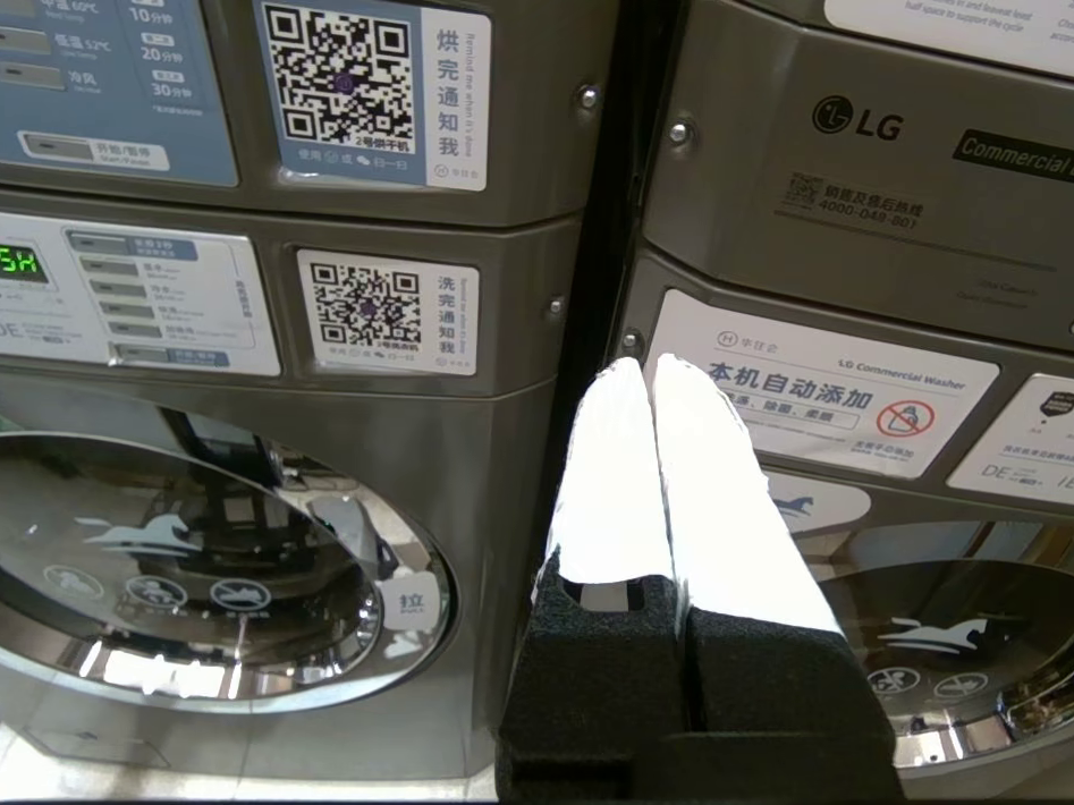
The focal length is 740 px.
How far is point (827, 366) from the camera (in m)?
0.428
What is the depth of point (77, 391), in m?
0.492
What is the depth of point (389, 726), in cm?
94.6
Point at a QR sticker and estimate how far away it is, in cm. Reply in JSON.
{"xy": [340, 52], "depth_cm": 32.5}
